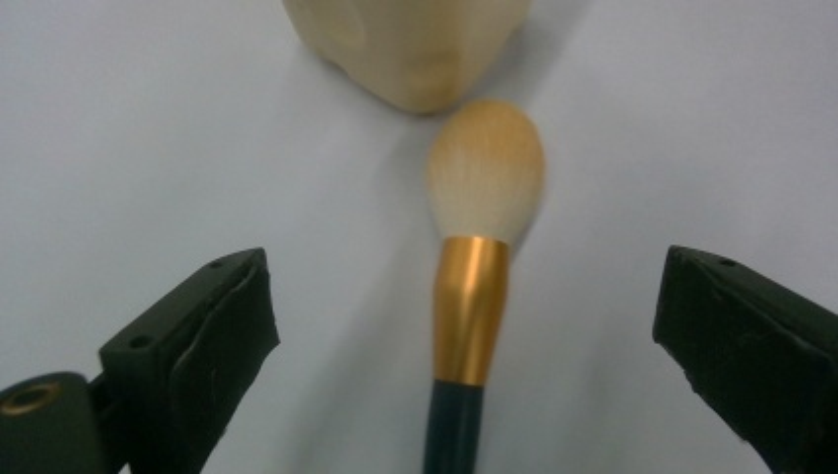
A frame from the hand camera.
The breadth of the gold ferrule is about 2.1 cm.
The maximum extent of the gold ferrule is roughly 4.4 cm.
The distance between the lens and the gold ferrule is 13.3 cm.
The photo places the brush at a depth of 13.3 cm.
